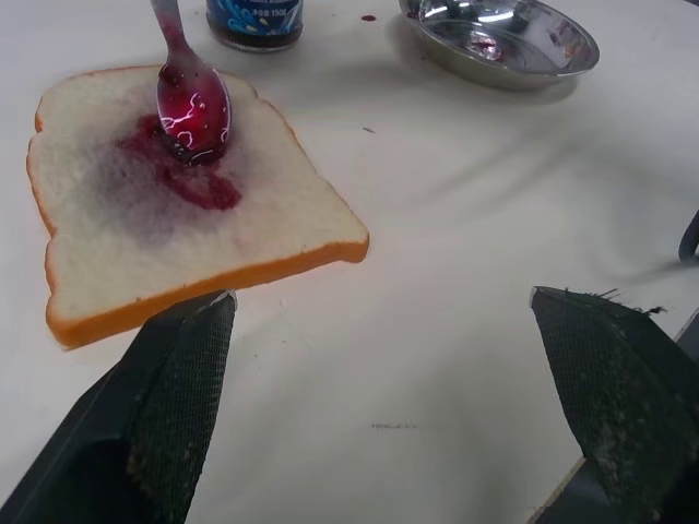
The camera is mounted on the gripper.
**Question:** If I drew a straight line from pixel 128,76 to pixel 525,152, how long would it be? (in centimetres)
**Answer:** 21.3 cm

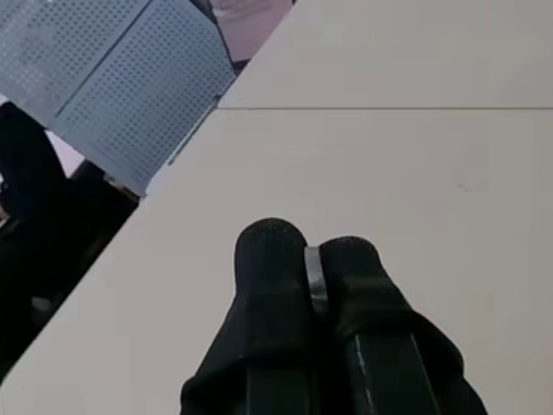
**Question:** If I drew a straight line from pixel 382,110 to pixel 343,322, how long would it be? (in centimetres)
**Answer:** 34.0 cm

